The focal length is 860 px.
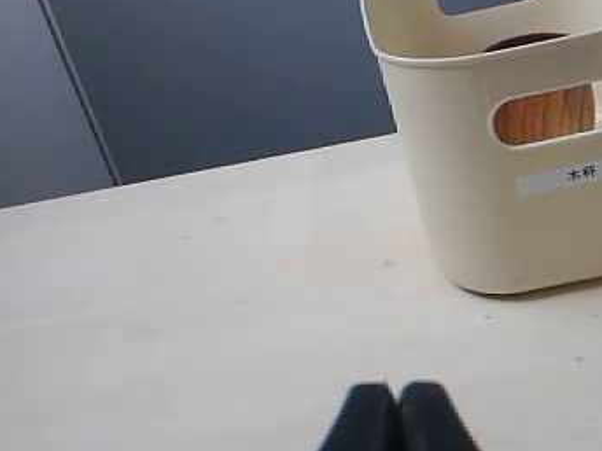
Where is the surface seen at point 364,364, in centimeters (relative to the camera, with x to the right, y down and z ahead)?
(3.5, 7.6, 47.1)

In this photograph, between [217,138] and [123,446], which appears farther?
[217,138]

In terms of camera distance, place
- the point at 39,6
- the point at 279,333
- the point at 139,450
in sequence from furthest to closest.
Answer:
the point at 39,6 > the point at 279,333 > the point at 139,450

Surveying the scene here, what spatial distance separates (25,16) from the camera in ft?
3.57

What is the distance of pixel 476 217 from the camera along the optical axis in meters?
0.46

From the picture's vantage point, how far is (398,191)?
63.9cm

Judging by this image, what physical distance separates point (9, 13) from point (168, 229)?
53.7 cm

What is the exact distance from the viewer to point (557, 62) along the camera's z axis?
40.3cm

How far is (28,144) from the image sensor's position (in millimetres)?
1123

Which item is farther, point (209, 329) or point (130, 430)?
point (209, 329)

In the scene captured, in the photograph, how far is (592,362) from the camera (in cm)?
42.5

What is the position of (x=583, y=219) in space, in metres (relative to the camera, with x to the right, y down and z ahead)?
(0.152, -0.003, 0.454)

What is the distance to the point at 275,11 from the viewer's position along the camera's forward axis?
1067 mm

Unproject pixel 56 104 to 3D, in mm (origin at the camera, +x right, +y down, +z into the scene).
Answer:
(-306, -154, 1129)

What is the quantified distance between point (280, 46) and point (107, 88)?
22.8cm

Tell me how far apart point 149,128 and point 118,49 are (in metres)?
0.11

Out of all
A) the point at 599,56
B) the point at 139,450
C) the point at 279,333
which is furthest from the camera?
the point at 279,333

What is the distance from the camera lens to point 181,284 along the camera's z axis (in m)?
0.60

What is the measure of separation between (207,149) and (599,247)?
0.76m

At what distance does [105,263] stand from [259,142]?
51.5 cm

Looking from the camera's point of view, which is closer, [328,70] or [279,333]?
[279,333]

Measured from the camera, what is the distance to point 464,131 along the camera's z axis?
0.43m

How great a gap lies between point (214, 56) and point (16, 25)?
9.23 inches
